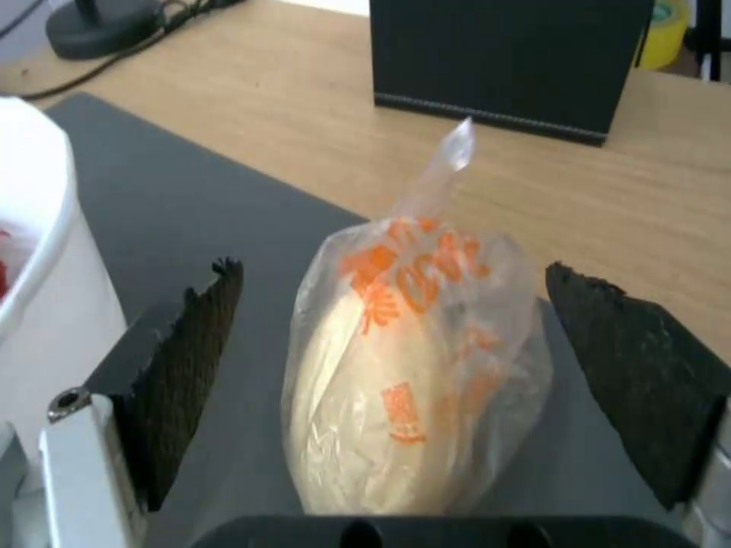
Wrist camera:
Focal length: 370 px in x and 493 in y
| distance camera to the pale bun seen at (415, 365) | 12.5 centimetres |
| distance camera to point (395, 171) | 29.9 centimetres |
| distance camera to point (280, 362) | 21.1 centimetres |
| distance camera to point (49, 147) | 18.2 centimetres |
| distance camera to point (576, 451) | 17.2 centimetres |
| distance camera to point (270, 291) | 23.9 centimetres |
